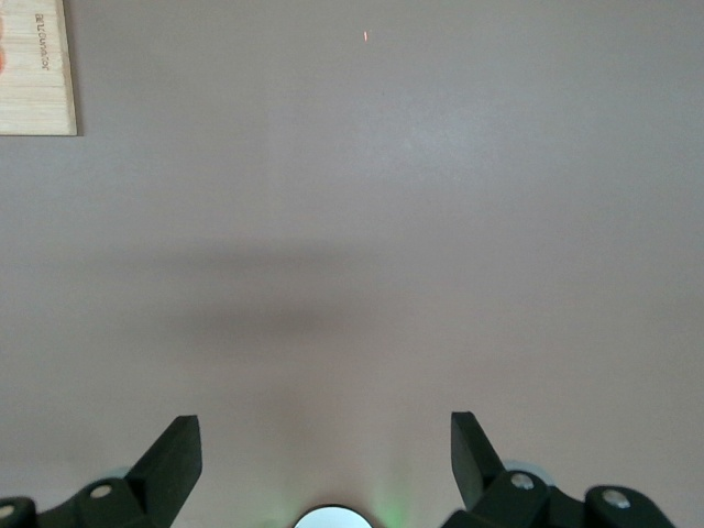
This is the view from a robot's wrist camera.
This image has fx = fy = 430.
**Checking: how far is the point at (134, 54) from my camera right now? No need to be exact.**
59 centimetres

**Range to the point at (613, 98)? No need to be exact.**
59 centimetres

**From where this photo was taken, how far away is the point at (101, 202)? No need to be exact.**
63 centimetres

